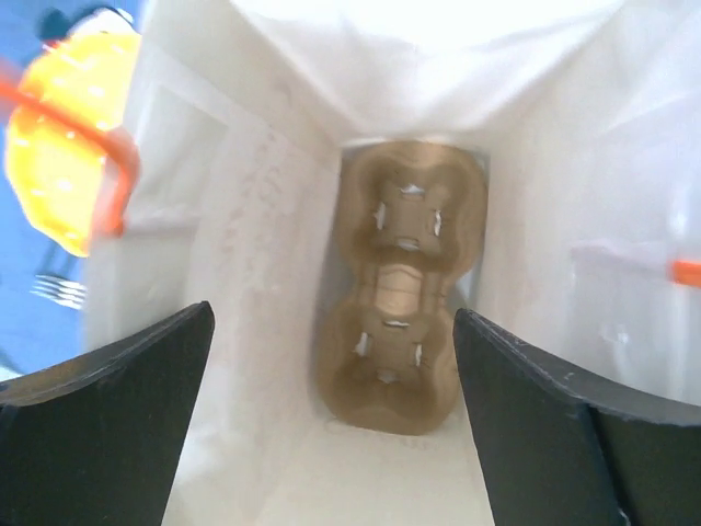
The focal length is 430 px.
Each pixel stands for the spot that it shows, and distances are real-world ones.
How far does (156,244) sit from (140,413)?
5.4cm

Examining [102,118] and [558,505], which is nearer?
[558,505]

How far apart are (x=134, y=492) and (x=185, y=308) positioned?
0.188ft

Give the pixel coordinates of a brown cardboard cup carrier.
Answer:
(400, 296)

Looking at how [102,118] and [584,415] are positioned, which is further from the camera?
[102,118]

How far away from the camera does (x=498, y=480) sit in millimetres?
106

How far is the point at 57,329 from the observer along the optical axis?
1.319 ft

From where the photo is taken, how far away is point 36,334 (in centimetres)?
40.5

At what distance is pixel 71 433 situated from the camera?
0.075 metres

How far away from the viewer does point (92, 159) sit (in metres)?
0.386

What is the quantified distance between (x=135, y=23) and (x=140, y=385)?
1.314 feet

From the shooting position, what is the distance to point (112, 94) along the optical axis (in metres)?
0.379

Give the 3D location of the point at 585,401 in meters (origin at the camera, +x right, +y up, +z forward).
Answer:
(0.040, -0.023, 0.071)

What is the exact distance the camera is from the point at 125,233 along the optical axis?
117 mm

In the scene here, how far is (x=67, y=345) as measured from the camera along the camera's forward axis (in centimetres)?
40.1

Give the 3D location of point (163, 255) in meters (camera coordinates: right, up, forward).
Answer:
(-0.060, 0.003, 0.137)

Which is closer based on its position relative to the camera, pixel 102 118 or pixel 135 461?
pixel 135 461

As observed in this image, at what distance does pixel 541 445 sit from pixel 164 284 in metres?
0.116
